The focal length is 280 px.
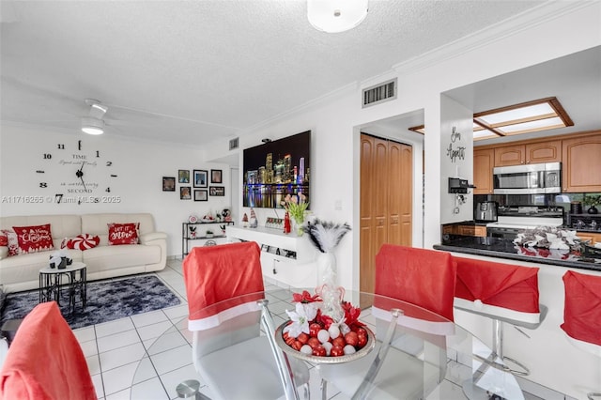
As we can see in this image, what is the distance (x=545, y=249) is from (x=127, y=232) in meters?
5.78

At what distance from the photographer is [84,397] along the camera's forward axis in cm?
84

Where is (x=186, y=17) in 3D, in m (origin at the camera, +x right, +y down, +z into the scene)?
(-0.77, -1.24, 1.87)

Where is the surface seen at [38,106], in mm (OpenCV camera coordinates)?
(-3447, -1231, 3643)

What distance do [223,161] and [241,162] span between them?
57.6 inches

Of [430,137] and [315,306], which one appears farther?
[430,137]

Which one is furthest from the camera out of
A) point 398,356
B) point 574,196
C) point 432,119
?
point 574,196

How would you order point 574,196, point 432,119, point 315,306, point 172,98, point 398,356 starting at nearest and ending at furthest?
point 315,306 < point 398,356 < point 432,119 < point 172,98 < point 574,196

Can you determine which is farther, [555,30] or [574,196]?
[574,196]

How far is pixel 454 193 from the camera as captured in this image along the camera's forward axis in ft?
8.43

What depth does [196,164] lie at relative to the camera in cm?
637

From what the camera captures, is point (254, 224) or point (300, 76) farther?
point (254, 224)

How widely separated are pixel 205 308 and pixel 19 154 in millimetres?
5110

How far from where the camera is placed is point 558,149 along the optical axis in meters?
4.04

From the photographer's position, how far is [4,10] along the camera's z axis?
1.75 meters

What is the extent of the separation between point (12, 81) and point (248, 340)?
3602 mm

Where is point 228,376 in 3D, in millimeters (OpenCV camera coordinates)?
(-348, 852, 1338)

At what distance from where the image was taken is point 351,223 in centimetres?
312

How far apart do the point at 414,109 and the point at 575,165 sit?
3.20m

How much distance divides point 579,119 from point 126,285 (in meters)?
6.49

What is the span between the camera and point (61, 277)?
3.70 metres

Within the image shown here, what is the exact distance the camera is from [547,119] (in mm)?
3326

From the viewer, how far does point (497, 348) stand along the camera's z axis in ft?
6.00
